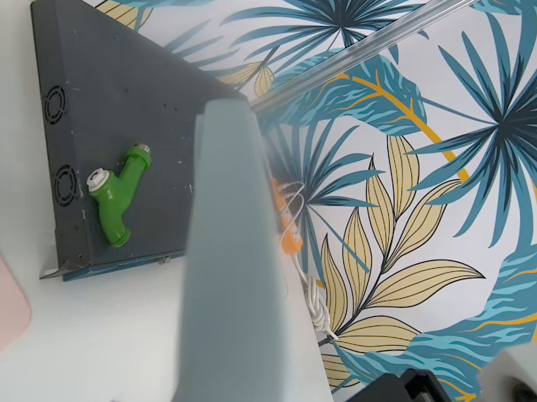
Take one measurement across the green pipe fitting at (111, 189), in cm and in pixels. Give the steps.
Real size ≈ 4.3 cm
Edge pixels: (86, 183), (133, 196)
Size in pixels = sqrt((133 - 86)^2 + (196 - 183)^2) = 49 px
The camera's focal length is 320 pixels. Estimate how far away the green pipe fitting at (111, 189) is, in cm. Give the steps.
Depth = focal length * real size / size in pixels = 320 * 4.3 / 49 = 28.1 cm
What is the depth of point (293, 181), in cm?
82.2
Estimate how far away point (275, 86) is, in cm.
82.7
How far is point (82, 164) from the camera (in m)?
0.301
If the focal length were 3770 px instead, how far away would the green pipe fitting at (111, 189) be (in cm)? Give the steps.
Depth = focal length * real size / size in pixels = 3770 * 4.3 / 49 = 330.8 cm
